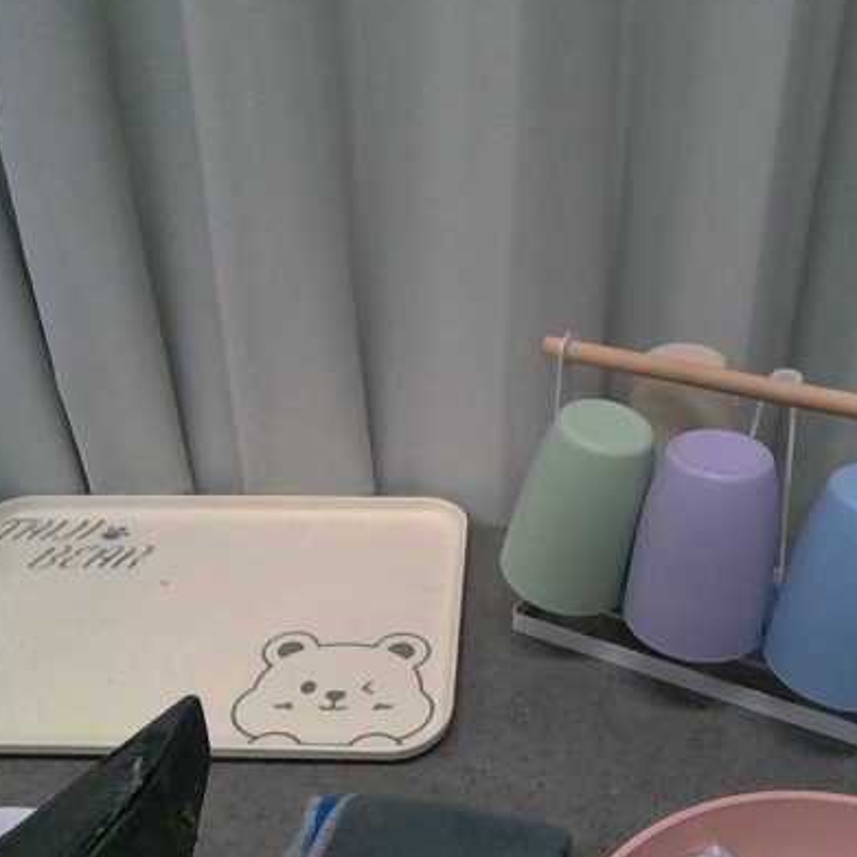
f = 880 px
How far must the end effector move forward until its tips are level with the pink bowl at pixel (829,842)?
147 mm
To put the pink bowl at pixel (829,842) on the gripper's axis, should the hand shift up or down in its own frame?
down
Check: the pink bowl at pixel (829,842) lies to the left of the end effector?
no
